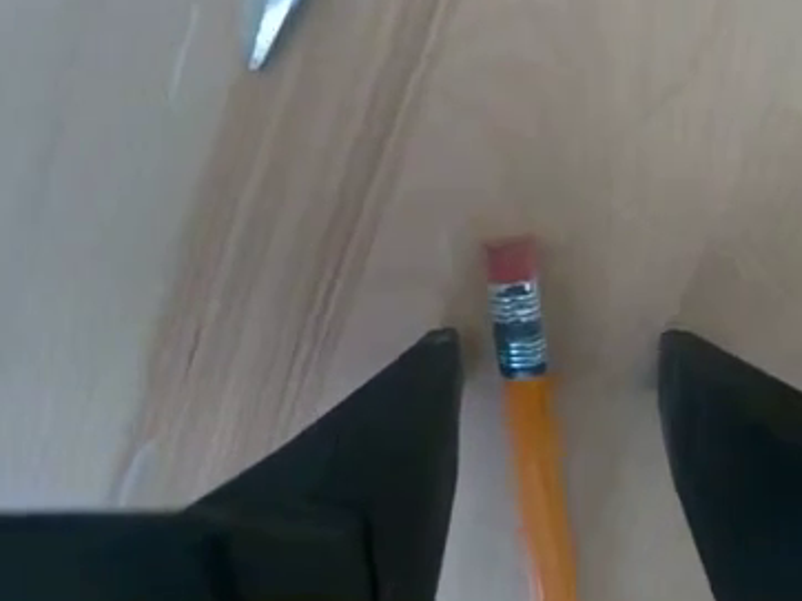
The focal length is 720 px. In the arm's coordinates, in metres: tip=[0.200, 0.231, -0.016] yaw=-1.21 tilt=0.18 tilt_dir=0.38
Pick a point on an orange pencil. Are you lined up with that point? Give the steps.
Orange pencil: pixel (532, 424)
Where the gripper would land: (557, 372)
Offset right in the picture ≈ -0.004 m
Offset up in the picture ≈ -0.006 m
Picture right, in the arm's axes = (cos(yaw), sin(yaw)) = (cos(-1.21), sin(-1.21)) = (0.353, -0.936)
Picture up, in the arm's axes = (-sin(yaw), cos(yaw)) = (0.936, 0.353)
Move = offset right × picture right + offset up × picture up = -0.004 × (0.353, -0.936) + (-0.006) × (0.936, 0.353) = (-0.007, 0.002) m
Target = tip + move = (0.200, 0.231) + (-0.007, 0.002) = (0.193, 0.233) m
Distance to move = √((-0.007)² + 0.002²) = 0.007 m
Lined up (within 0.02 m)? 0.007 < 0.02, so yes
